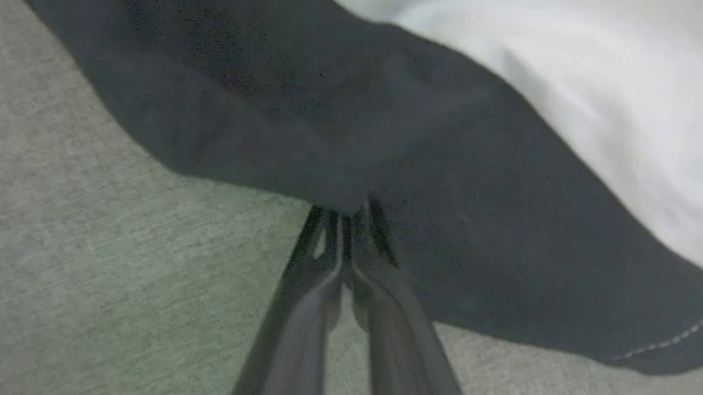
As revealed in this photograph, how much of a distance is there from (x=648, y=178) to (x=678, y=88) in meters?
0.03

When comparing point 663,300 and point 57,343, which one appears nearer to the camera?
point 57,343

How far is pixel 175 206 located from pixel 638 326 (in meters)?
0.13

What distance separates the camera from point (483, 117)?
11.3 cm

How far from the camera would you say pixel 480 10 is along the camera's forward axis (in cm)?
10.7

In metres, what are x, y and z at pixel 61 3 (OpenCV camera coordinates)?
(-0.067, -0.045, 0.092)

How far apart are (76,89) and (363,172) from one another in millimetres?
71

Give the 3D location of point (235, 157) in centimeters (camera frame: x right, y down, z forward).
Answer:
(-2.8, -1.0, 10.1)

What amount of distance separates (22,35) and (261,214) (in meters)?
0.07

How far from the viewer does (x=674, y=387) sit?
5.27 inches

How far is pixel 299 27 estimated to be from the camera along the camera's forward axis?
103mm

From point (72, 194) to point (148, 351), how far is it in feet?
0.14

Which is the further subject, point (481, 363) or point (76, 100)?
point (481, 363)

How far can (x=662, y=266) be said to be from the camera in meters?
0.13

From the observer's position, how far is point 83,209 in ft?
0.32

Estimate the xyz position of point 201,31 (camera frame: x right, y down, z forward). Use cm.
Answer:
(-3.7, -4.0, 10.0)

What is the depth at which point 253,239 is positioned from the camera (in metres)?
0.10

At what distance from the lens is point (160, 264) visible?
0.340ft

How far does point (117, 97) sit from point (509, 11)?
0.10 meters

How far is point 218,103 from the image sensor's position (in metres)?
0.10
